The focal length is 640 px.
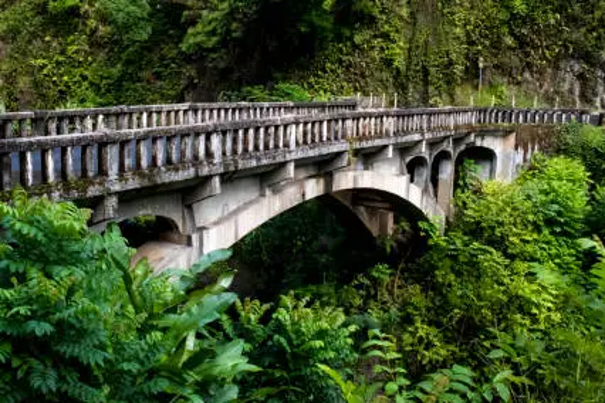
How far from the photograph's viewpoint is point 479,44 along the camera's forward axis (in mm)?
30914

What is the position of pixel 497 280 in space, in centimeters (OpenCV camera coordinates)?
(520, 209, 1751)

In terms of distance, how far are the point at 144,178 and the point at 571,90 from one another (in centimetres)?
2901

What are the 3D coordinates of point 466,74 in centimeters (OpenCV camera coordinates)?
(782, -609, 3082)

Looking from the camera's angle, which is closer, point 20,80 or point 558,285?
point 558,285

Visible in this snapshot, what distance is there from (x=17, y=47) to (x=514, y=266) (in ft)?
91.3

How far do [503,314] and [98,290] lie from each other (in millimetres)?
13971

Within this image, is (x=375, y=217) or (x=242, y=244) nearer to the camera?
(x=375, y=217)

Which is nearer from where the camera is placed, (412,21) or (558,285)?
(558,285)

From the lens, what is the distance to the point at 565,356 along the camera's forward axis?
503 centimetres

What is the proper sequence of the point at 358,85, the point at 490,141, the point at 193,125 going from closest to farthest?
the point at 193,125 < the point at 490,141 < the point at 358,85

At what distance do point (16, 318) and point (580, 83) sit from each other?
32.4 m

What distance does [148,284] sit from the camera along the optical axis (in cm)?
587

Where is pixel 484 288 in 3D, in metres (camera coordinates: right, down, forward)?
(4.82, 2.30, 17.37)

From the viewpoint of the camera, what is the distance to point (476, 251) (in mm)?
18288

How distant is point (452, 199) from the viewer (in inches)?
816

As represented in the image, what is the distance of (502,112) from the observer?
23.0m

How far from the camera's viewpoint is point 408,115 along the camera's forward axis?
16414 millimetres

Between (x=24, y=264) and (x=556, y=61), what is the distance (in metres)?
31.7

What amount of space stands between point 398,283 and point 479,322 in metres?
3.00

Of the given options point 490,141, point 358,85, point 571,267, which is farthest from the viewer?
point 358,85

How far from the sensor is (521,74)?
31602mm

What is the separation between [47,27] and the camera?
105 feet
